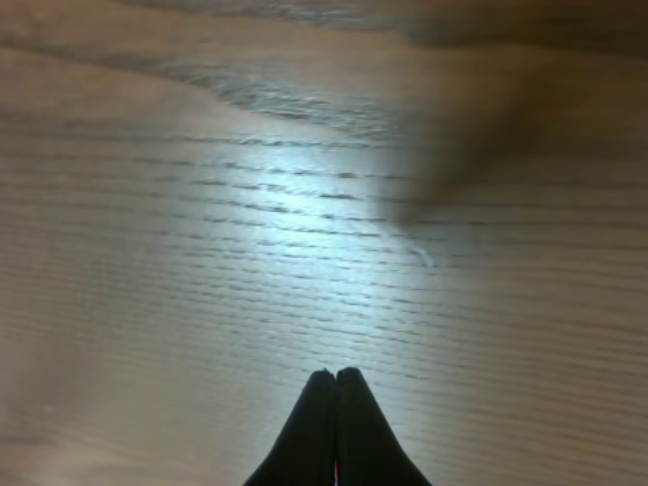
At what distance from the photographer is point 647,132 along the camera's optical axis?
8.3 centimetres

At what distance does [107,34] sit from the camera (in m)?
0.10

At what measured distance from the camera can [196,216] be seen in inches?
4.87

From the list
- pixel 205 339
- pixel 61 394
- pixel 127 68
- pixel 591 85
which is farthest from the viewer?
pixel 61 394

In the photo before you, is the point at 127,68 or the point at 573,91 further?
the point at 127,68

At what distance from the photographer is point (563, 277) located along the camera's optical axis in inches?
4.10

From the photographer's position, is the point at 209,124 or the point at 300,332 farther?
the point at 300,332

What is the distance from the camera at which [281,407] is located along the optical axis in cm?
16.4

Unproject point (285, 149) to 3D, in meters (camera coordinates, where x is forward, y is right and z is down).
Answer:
(0.105, -0.009, -0.022)

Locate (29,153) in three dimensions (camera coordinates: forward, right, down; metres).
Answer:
(0.127, -0.086, -0.026)

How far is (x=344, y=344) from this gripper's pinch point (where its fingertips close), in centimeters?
4.2

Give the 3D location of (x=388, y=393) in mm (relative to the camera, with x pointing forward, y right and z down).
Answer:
(144, 21, 50)

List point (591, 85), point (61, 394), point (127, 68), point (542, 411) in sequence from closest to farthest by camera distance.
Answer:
point (591, 85), point (127, 68), point (542, 411), point (61, 394)

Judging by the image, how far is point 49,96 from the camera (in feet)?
0.38

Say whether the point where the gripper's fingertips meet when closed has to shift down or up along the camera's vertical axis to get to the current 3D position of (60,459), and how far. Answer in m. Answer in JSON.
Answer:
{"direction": "down", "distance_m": 0.089}

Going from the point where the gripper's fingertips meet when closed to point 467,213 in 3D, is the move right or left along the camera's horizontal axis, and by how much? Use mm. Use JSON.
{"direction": "right", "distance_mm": 33}

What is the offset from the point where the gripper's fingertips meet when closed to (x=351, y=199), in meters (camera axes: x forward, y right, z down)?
(0.013, 0.006, -0.045)

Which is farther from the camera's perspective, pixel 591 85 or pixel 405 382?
pixel 405 382

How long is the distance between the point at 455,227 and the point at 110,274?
11.3 cm

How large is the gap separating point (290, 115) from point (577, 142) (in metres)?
0.06

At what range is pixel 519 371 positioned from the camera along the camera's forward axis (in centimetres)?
12.4

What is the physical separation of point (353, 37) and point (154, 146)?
59 millimetres

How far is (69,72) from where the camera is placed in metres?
0.11

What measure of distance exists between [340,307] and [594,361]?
0.229 feet

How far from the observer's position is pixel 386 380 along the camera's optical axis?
14.0 centimetres

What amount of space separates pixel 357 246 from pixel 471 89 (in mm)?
47
